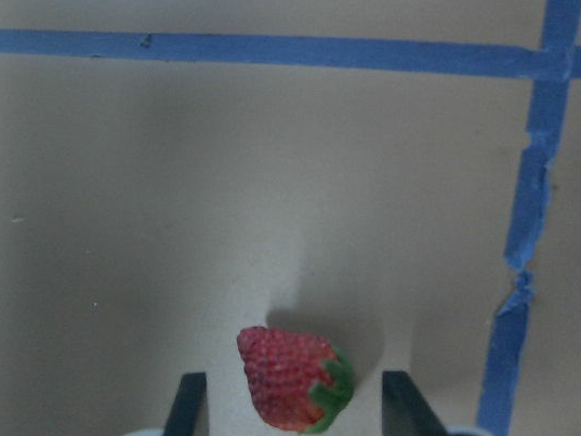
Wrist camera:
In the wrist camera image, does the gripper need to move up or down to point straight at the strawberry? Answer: up
